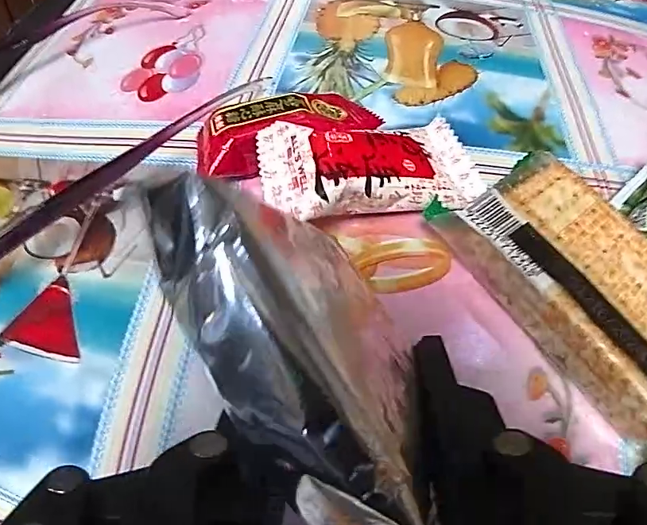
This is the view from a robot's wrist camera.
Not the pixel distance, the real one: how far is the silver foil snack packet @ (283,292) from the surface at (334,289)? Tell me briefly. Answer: I'd say 21 mm.
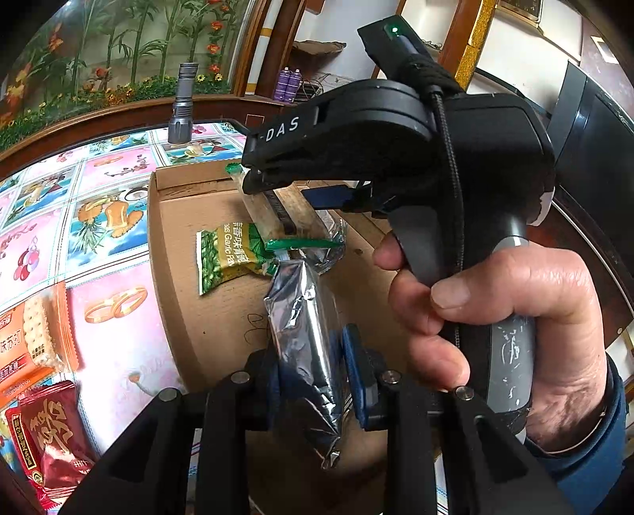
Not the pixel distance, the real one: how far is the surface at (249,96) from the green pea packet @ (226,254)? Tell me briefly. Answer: I'd say 1420 mm.
